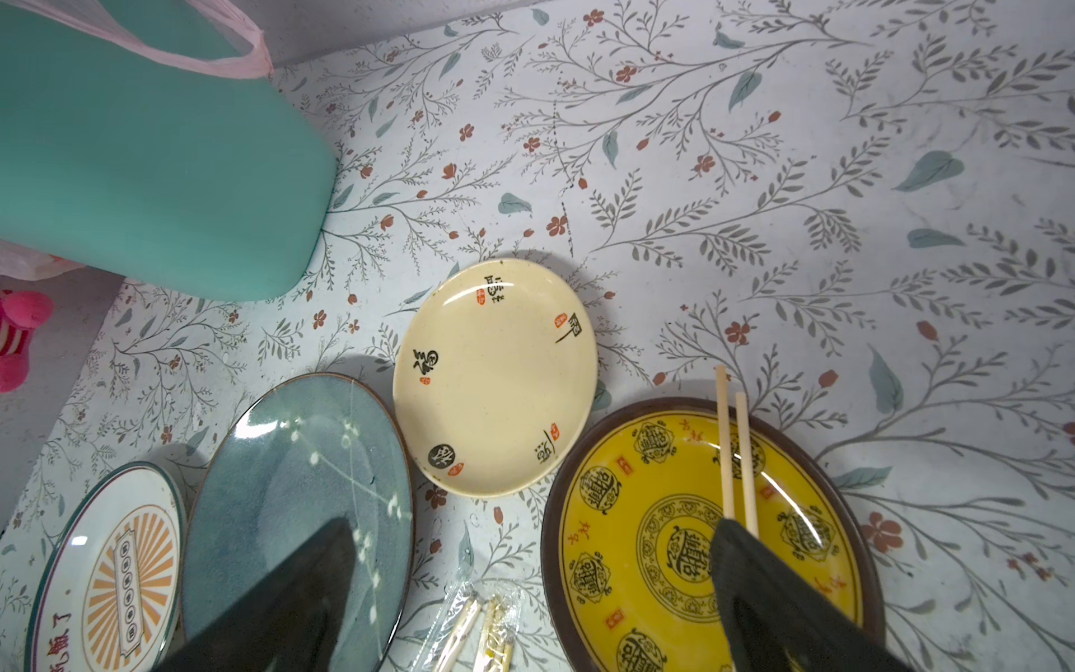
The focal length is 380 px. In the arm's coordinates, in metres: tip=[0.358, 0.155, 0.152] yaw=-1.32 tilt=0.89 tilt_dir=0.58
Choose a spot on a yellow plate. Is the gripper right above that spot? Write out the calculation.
Yellow plate: pixel (632, 514)
Where the gripper would land: (622, 511)
Gap right in the picture ≈ 0.006 m
Gap up in the picture ≈ -0.001 m
Picture right, in the arm's axes = (cos(yaw), sin(yaw)) = (cos(-1.32), sin(-1.32)) = (0.248, -0.969)
Picture up, in the arm's axes = (-sin(yaw), cos(yaw)) = (0.969, 0.248)
Move = gap right · picture right + gap up · picture up = 0.006 · (0.248, -0.969) + (-0.001) · (0.969, 0.248) = (0.001, -0.006) m
New position = tip + move = (0.358, 0.155) + (0.001, -0.006) = (0.359, 0.149) m
Length of the move = √(0.001² + (-0.006)²) = 0.006 m
Lined up (within 0.02 m)? 0.006 < 0.02, so yes
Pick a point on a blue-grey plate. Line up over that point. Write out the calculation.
Blue-grey plate: pixel (308, 463)
Where the gripper would land: (622, 511)
Gap right in the picture ≈ -0.242 m
Gap up in the picture ≈ 0.025 m
Picture right, in the arm's axes = (cos(yaw), sin(yaw)) = (cos(-1.32), sin(-1.32)) = (0.248, -0.969)
Picture up, in the arm's axes = (-sin(yaw), cos(yaw)) = (0.969, 0.248)
Move = gap right · picture right + gap up · picture up = -0.242 · (0.248, -0.969) + 0.025 · (0.969, 0.248) = (-0.036, 0.241) m
New position = tip + move = (0.358, 0.155) + (-0.036, 0.241) = (0.322, 0.396) m
Length of the move = √((-0.036)² + 0.241²) = 0.244 m
Already lined up (within 0.02 m)? 0.244 ≥ 0.02, so no
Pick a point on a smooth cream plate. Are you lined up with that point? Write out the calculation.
Smooth cream plate: pixel (494, 383)
Where the gripper would land: (622, 511)
Gap right in the picture ≈ -0.084 m
Gap up in the picture ≈ 0.074 m
Picture right, in the arm's axes = (cos(yaw), sin(yaw)) = (cos(-1.32), sin(-1.32)) = (0.248, -0.969)
Picture up, in the arm's axes = (-sin(yaw), cos(yaw)) = (0.969, 0.248)
Move = gap right · picture right + gap up · picture up = -0.084 · (0.248, -0.969) + 0.074 · (0.969, 0.248) = (0.051, 0.100) m
New position = tip + move = (0.358, 0.155) + (0.051, 0.100) = (0.409, 0.255) m
Length of the move = √(0.051² + 0.100²) = 0.112 m
Lined up (within 0.02 m)? 0.112 ≥ 0.02, so no
